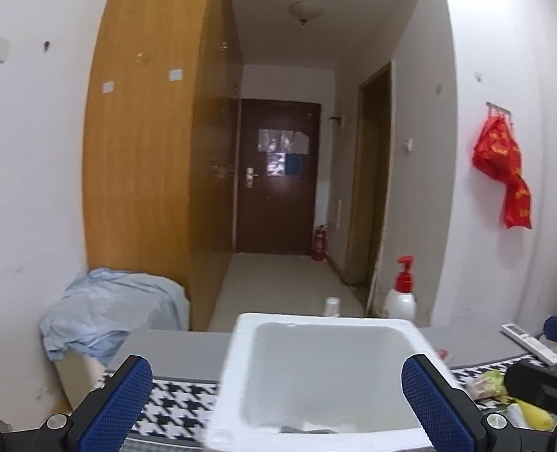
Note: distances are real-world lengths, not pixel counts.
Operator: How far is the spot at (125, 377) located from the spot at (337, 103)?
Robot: 12.9 ft
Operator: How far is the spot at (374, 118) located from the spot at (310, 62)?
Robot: 4.8 ft
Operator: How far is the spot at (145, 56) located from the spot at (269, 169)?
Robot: 8.9 ft
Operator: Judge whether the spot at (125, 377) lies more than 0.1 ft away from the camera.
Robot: yep
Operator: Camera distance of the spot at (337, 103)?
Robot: 11.7 ft
